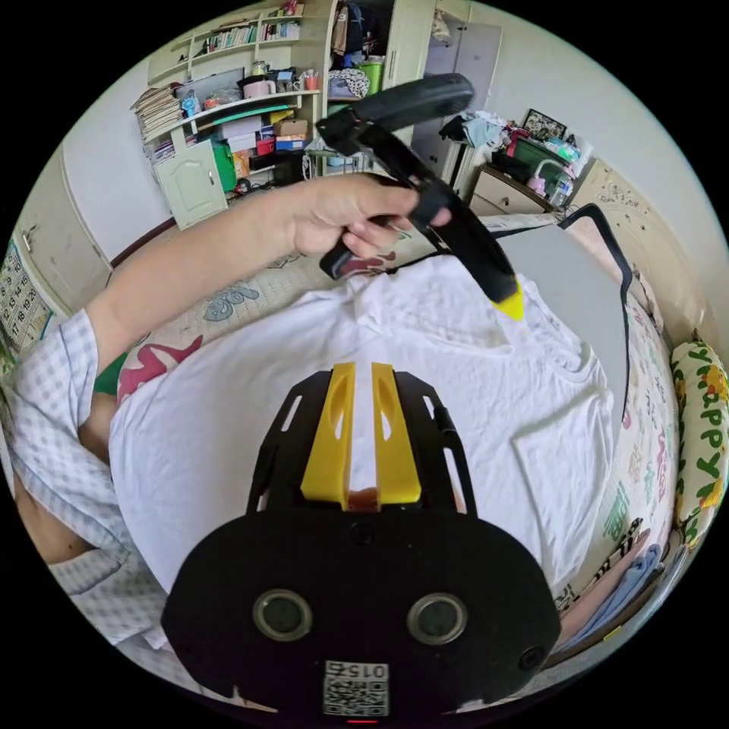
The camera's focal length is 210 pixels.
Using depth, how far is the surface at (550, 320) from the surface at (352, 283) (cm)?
approx. 34.4 cm

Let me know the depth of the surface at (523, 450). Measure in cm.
approx. 19.0 cm

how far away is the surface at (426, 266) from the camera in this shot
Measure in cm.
approx. 29.5 cm

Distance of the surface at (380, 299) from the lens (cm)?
approx. 24.0 cm

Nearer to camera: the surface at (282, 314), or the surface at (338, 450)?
the surface at (338, 450)

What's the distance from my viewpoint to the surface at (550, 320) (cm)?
approx. 28.5 cm

